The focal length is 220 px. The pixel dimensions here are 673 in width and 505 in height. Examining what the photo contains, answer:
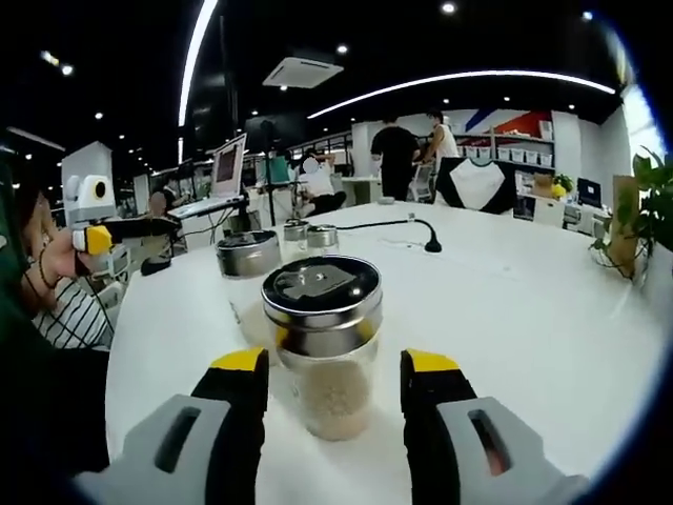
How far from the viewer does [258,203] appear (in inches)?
79.23

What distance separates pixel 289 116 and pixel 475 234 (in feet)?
6.645

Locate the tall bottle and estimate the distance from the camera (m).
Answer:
(248, 268), 0.155 m

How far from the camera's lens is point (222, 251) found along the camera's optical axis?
154mm

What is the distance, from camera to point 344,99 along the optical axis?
3.787 metres

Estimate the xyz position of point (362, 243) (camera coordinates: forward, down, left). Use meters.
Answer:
(0.513, -0.022, -0.065)

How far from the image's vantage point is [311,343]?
7.7cm

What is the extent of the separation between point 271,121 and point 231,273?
206.0 centimetres

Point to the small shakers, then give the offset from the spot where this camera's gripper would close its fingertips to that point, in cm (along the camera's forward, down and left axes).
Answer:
[312, 237], offset (17.6, -7.7, 4.1)

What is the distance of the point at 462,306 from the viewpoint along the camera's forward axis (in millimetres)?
244

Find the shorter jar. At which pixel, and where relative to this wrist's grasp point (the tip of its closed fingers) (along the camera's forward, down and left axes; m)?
[321,342], offset (-0.051, -0.023, 0.016)

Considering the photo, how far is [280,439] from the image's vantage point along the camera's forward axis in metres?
0.115

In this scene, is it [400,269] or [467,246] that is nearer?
[400,269]

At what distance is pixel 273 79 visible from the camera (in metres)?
2.422

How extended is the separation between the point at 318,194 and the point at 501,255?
2364 millimetres

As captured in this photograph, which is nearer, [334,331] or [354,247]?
[334,331]

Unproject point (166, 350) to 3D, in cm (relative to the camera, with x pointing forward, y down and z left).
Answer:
(19.3, 11.9, 20.4)

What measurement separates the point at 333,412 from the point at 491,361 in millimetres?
163

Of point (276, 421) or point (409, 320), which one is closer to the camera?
point (276, 421)

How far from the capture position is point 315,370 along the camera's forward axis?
83mm
